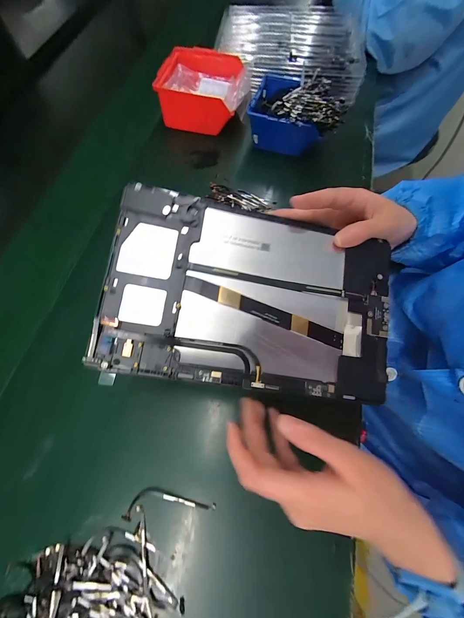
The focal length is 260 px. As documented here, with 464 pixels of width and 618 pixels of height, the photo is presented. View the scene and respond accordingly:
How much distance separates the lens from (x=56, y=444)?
0.380 meters

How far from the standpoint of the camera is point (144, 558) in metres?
0.233

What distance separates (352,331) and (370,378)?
0.138ft

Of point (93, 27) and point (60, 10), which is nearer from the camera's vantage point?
point (93, 27)

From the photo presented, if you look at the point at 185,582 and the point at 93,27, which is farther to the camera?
the point at 93,27

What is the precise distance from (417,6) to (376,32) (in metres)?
0.062

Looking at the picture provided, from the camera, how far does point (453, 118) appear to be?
0.678 metres

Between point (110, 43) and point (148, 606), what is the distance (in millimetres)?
1209

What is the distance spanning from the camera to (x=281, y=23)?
482 mm

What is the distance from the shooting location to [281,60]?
1.472ft

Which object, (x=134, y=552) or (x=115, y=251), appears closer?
(x=115, y=251)

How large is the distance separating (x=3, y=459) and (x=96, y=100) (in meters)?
1.054

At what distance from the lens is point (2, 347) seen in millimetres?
401

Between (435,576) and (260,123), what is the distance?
0.521 meters

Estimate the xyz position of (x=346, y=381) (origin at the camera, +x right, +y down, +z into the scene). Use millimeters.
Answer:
(96, 61, 218)

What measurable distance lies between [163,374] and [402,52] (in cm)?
72.5

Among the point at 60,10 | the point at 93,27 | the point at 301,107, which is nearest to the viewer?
the point at 301,107

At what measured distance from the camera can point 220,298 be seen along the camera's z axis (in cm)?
21.4

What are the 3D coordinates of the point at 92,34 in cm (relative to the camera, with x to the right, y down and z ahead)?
(-39.8, -78.2, 73.9)

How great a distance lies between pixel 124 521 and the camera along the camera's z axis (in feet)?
0.808

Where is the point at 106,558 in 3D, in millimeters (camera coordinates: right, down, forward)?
(-113, 225, 233)

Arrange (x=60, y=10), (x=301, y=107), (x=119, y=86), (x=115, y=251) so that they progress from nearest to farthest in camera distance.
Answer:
(x=115, y=251) → (x=301, y=107) → (x=119, y=86) → (x=60, y=10)

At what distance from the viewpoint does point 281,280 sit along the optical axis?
0.227 metres
